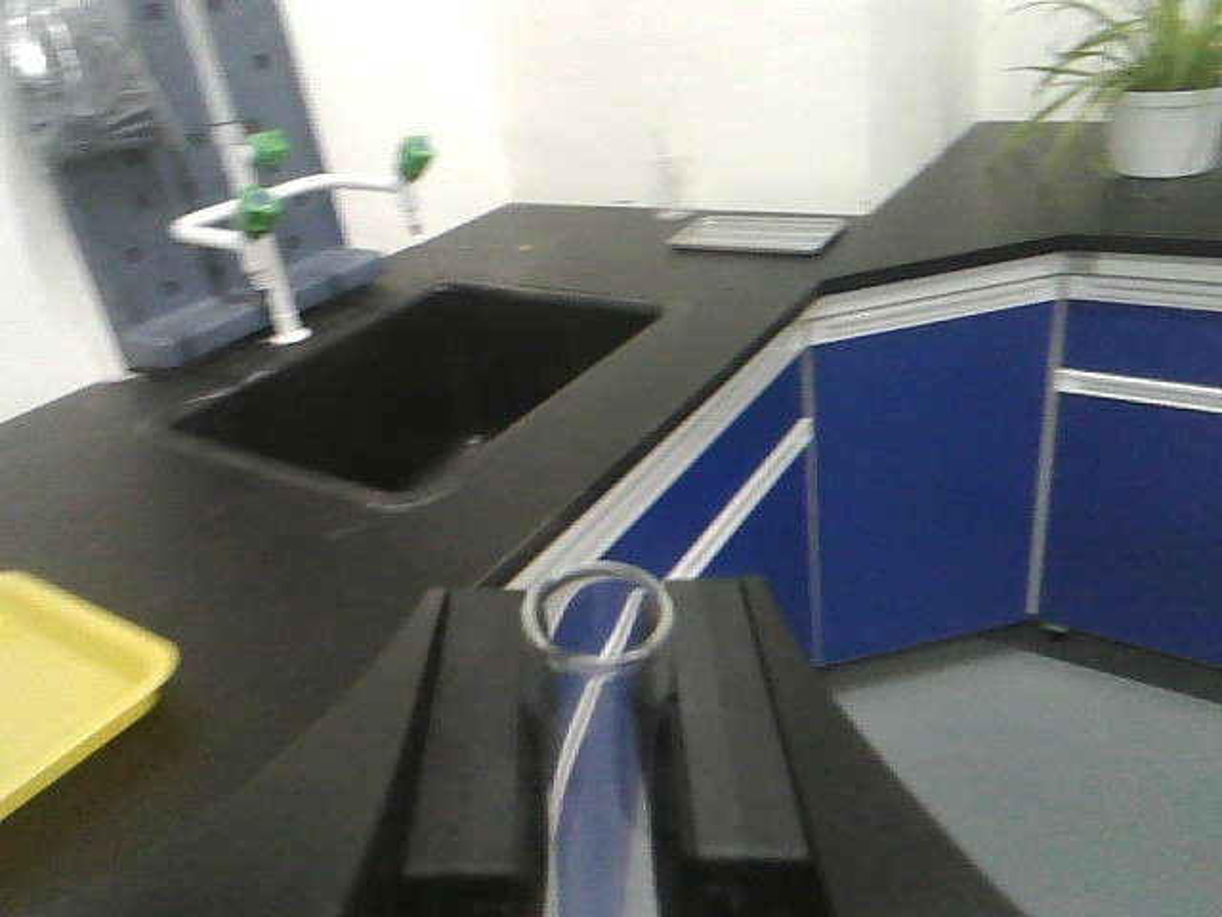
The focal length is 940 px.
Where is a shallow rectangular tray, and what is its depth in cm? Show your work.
Position in the image: (715, 234)
Opposite edges: (676, 234), (839, 234)
Apparent size = 839 - 676 = 163 px
Physical size ≈ 24.4 cm
Distance = focal length × physical size / apparent size = 940 × 24.4 / 163 = 140.7 cm
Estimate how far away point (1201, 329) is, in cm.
125.7
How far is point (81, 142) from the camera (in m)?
1.062
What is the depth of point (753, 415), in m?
1.193
